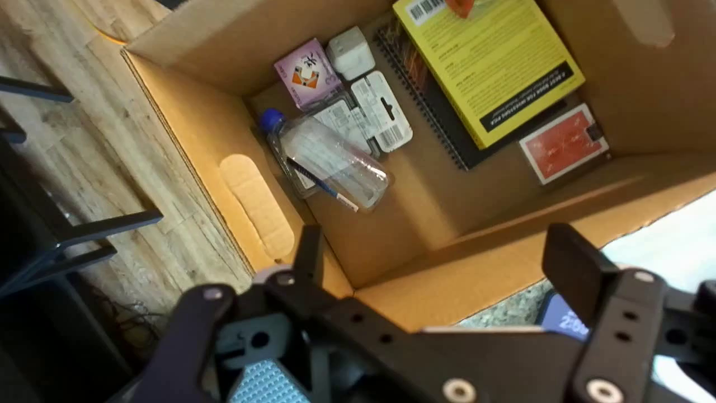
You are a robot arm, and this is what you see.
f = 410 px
Using depth, how far is the thin blue pen at x=321, y=183 from the yellow book at x=503, y=73? Report lengths in inches.

10.4 inches

Using depth, how far is the blue cap at x=272, y=120 from the white block at x=351, y=54? Report lengths in inches.

4.9 inches

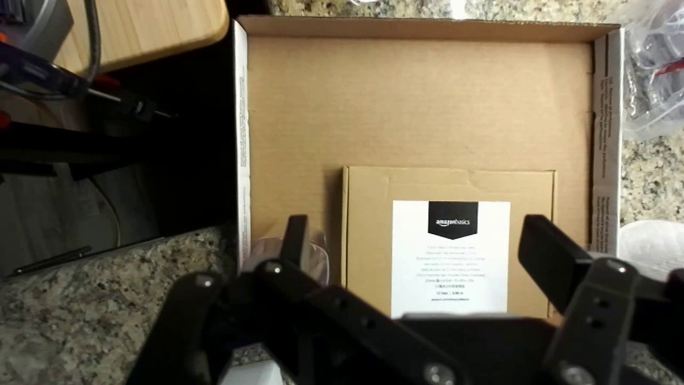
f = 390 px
Using depth, how far is the shallow cardboard tray at x=427, y=96 from the surface at x=529, y=332? Report lengths in inches.

14.8 inches

Using depth, how far is the surface at x=115, y=116 from the surface at x=456, y=99? Report lengths in inches.

45.7 inches

